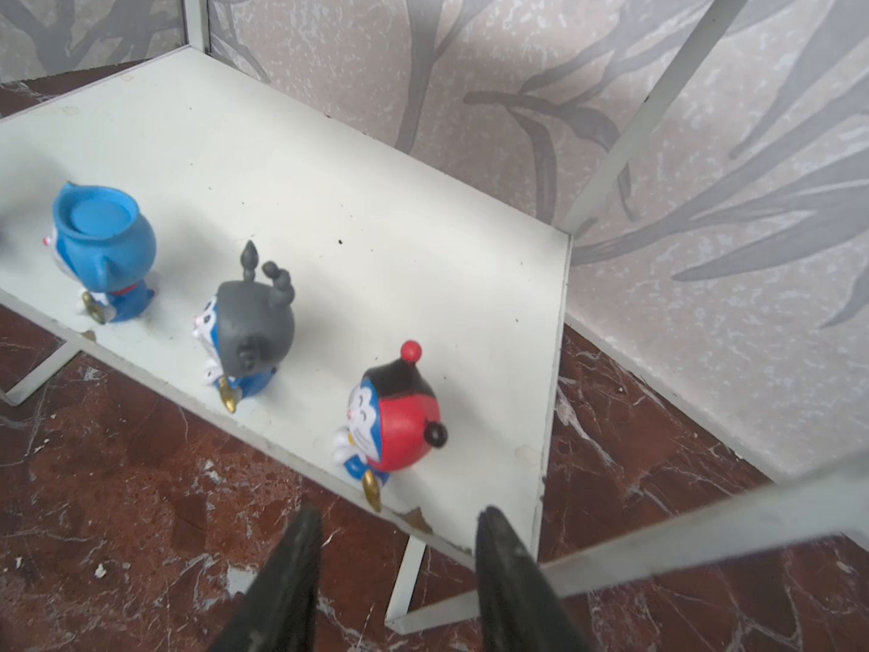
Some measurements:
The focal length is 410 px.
Reading the image from its right edge, does the blue toy @ column 103, row 246 come later than the grey toy @ column 245, row 326?
Yes
In a mirror-image copy of this picture, where would the grey toy @ column 245, row 326 be relative to the blue toy @ column 103, row 246: left or right?
Left
